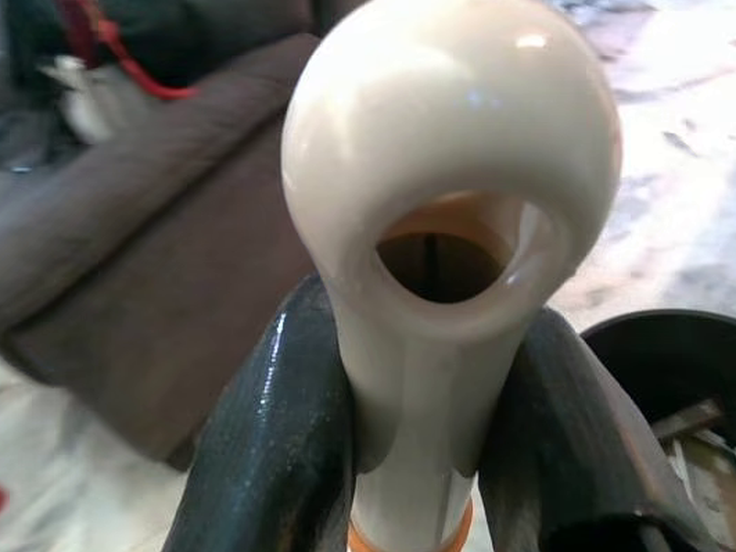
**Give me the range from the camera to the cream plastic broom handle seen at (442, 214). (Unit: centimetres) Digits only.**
6.1

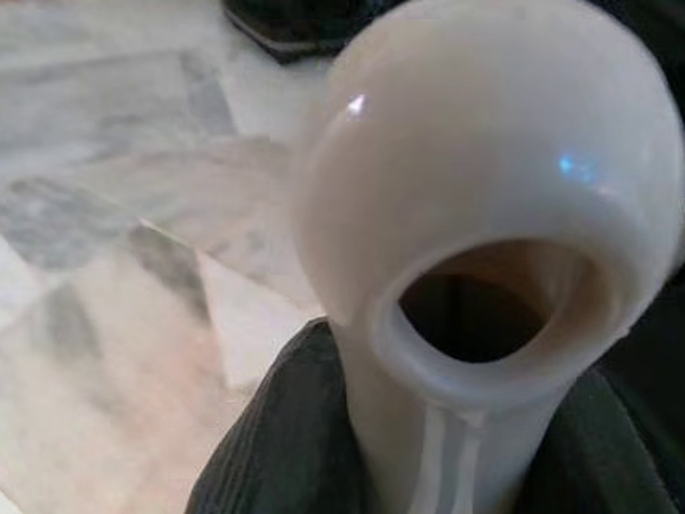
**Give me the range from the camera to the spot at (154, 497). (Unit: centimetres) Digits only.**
83.1

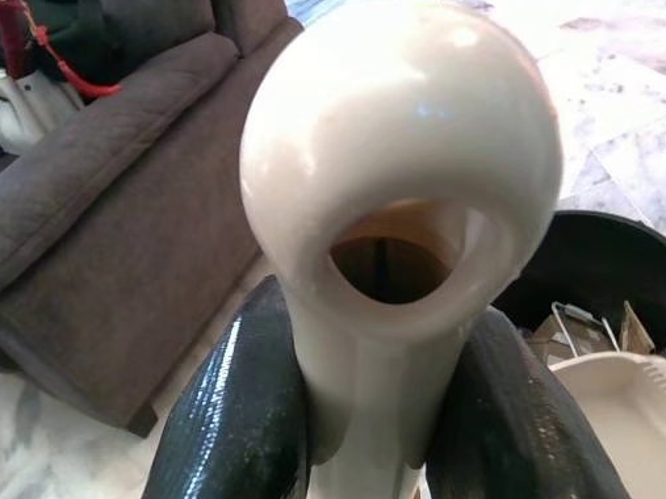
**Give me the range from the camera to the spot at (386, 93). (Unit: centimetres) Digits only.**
6.5

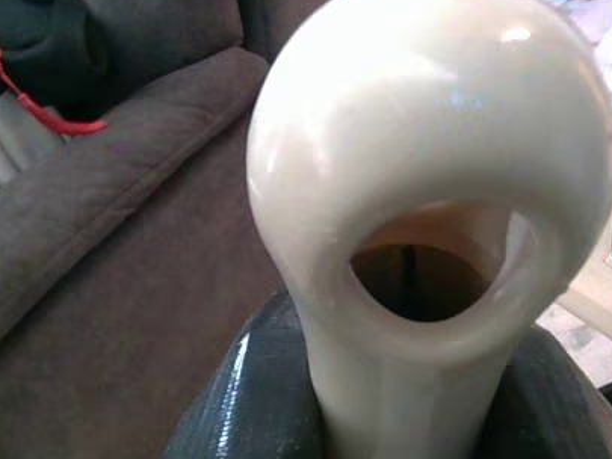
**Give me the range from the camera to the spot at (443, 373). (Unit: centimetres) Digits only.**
5.8

